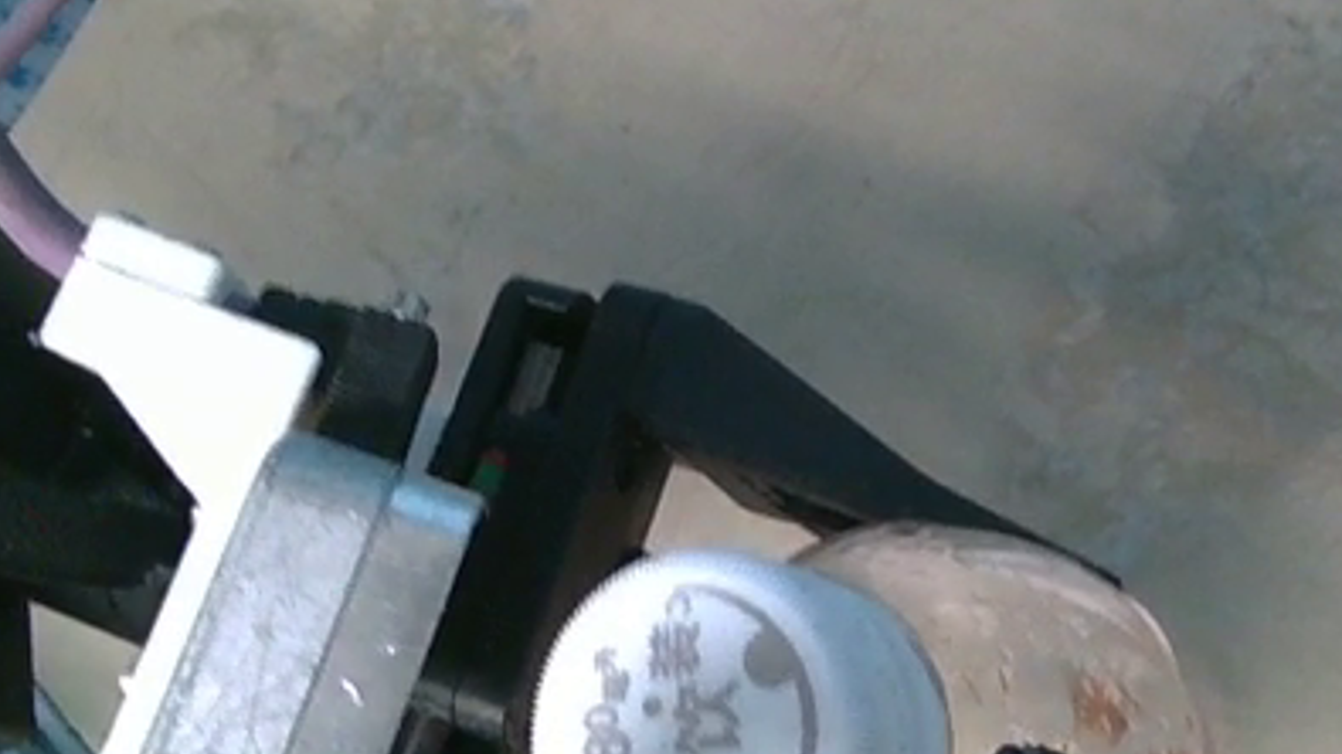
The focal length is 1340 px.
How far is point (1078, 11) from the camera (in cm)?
40.7
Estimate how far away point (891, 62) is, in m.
0.430
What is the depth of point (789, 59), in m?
0.447
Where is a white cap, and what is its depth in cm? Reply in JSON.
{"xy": [735, 735], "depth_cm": 10.5}
